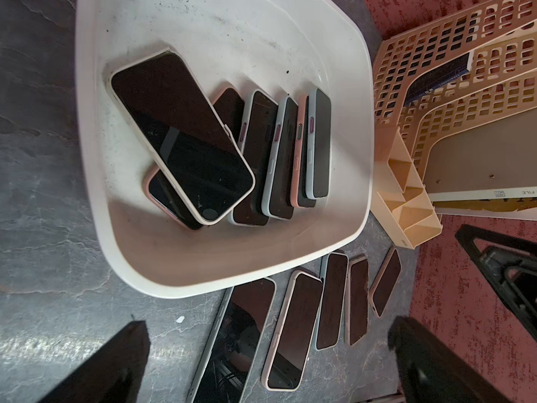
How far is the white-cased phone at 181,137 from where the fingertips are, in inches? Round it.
7
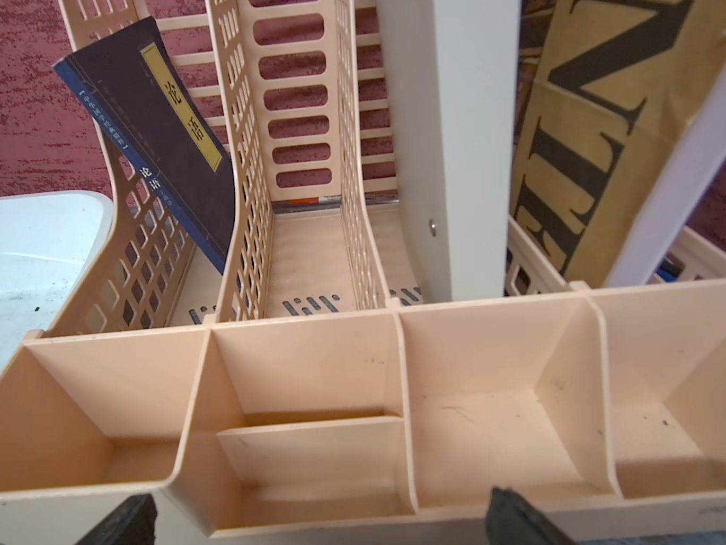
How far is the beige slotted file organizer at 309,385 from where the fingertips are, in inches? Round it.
4
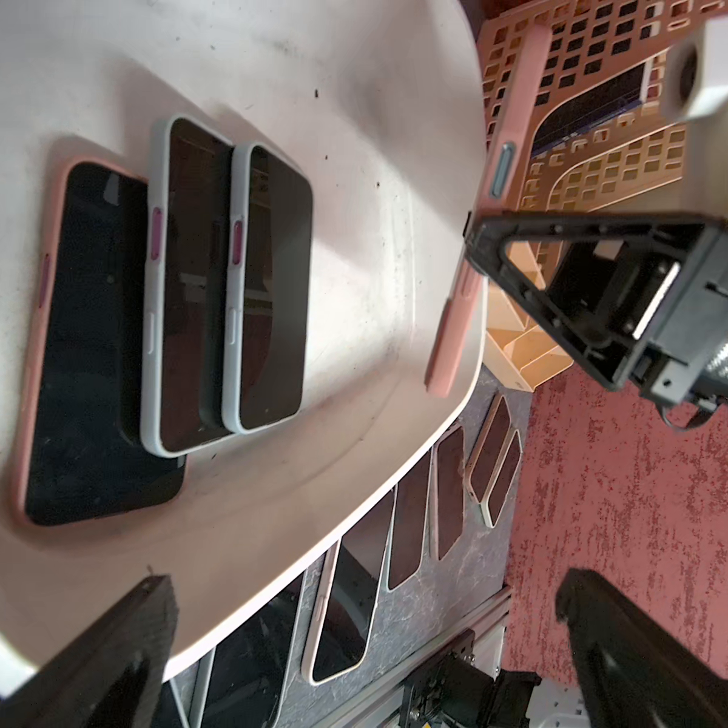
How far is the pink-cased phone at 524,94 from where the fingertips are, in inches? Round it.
7
